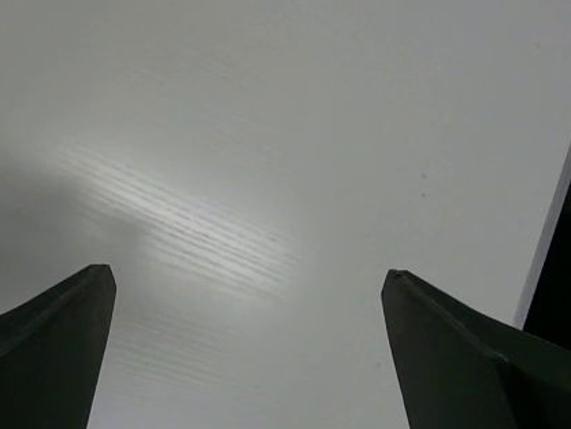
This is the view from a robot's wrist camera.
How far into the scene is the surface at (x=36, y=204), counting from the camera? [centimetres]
32.5
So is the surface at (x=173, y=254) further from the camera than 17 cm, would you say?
Yep
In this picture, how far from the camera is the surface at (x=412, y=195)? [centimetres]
42.9
